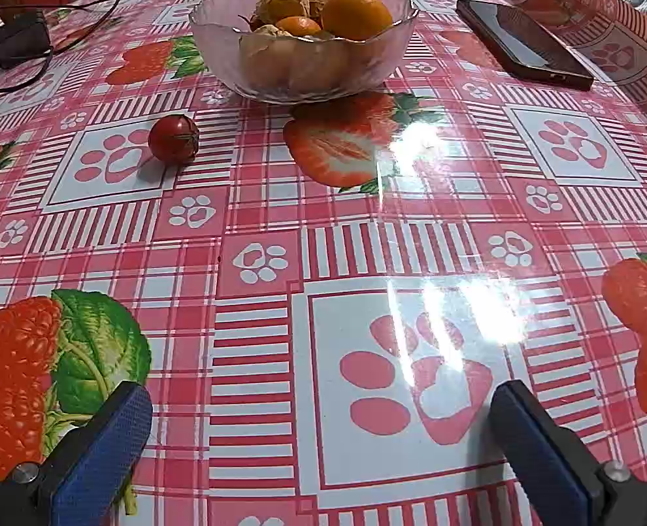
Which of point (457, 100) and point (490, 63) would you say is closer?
point (457, 100)

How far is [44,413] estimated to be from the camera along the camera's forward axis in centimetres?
10.4

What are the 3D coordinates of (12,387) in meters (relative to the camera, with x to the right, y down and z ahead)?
(-0.112, 0.044, 0.108)

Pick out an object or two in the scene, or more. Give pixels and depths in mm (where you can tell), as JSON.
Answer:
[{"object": "clear glass bowl", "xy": [304, 78]}, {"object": "worktop", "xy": [461, 219], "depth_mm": 154}, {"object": "dark phone", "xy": [523, 44], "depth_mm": 258}]

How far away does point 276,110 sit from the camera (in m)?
0.200

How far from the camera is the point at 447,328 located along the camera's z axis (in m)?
0.125

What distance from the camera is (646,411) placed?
103mm

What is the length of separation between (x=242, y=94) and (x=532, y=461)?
0.664 feet

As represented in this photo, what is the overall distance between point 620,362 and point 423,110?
15.6 centimetres

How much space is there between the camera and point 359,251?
0.143m

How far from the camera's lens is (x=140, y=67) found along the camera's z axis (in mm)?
243

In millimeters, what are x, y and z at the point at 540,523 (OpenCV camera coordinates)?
(63, 75, 86)

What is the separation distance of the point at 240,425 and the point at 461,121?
17.8 centimetres

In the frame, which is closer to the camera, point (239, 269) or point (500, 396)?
point (500, 396)

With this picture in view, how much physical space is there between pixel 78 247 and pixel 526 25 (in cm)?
38.6

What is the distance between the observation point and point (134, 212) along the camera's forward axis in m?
0.156

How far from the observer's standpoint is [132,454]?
0.300 feet

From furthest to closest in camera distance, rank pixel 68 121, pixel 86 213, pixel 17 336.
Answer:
1. pixel 68 121
2. pixel 86 213
3. pixel 17 336
